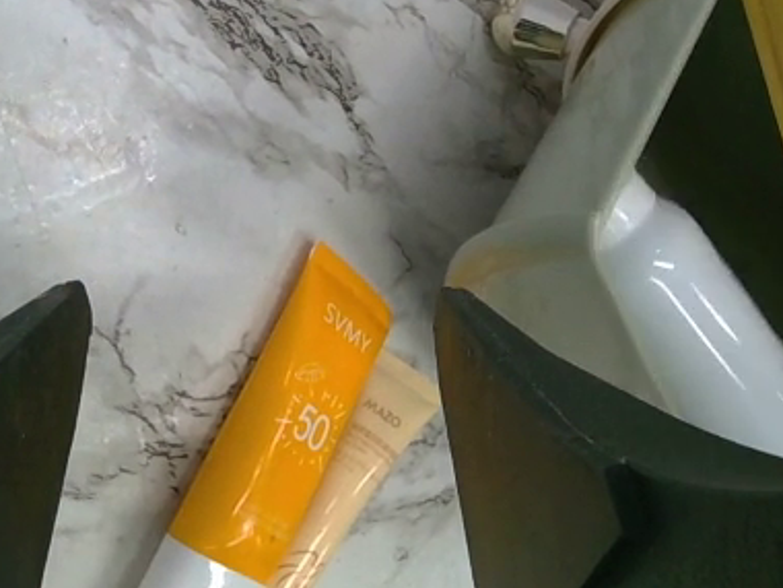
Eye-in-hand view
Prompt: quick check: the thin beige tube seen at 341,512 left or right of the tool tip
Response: right

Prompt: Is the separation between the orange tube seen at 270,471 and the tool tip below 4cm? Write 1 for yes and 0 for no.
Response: 0

